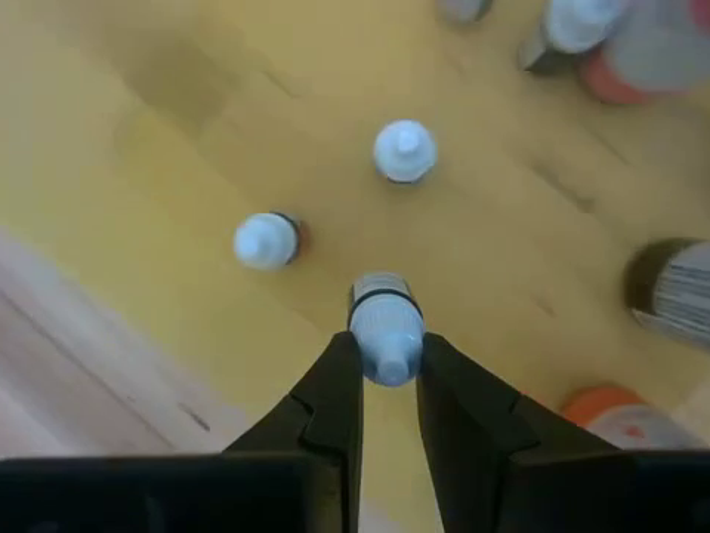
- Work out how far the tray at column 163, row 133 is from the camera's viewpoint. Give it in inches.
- 7 inches.
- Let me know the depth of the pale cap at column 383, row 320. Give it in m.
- 0.10 meters.
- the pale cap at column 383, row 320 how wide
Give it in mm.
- 13 millimeters.
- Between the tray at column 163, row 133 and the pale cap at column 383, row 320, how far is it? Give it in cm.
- 13 centimeters.
